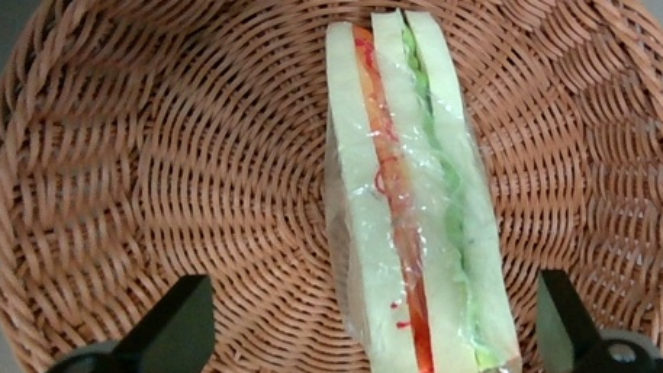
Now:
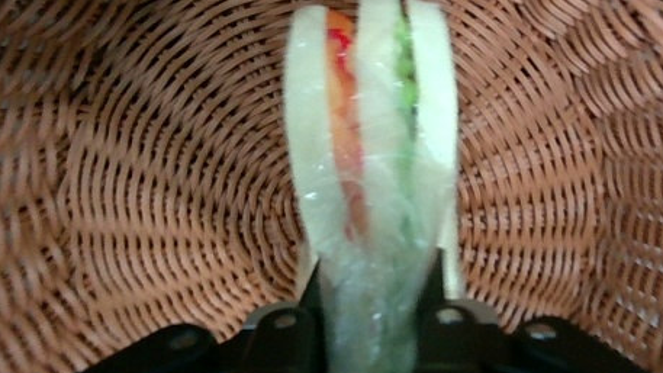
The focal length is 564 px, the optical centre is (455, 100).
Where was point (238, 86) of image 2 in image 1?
[274, 94]
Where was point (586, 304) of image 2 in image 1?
[583, 255]
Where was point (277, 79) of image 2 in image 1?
[307, 85]
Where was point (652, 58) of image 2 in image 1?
[610, 38]
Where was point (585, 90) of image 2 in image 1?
[562, 72]
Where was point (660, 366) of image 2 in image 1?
[646, 296]
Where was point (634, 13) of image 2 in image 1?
[591, 3]
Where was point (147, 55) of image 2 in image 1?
[198, 75]
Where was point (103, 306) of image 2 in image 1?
hidden
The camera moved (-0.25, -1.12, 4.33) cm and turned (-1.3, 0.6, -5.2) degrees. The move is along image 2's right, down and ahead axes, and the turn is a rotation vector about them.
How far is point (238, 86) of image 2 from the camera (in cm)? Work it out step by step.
In image 1: (274, 94)
Lens distortion: small
With the camera's turn undone = (274, 94) rotated by (1.3, -0.6, 5.2) degrees = (269, 64)
Parallax in x = 269 - 238 = 31 px
Pixels from centre = 269 - 455 = -186 px
Depth = (focal length · move right - pixels from centre · move ahead) / parallax = (564 · (-0.25) - (-186) · 4.33) / 31 = (-141 - (-805.38)) / 31 = 664.38 / 31 = 21.4 cm
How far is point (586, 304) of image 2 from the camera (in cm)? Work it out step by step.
In image 1: (583, 255)
Lens distortion: small
With the camera's turn undone = (583, 255) rotated by (1.3, -0.6, 5.2) degrees = (562, 252)
Parallax in y = 252 - 304 = -52 px
Pixels from centre = 252 - 100 = 152 px
Depth = (focal length · move down - pixels from centre · move ahead) / parallax = (564 · (-1.12) - 152 · 4.33) / (-52) = (-631.68 - 658.16) / (-52) = -1289.84 / (-52) = 24.8 cm
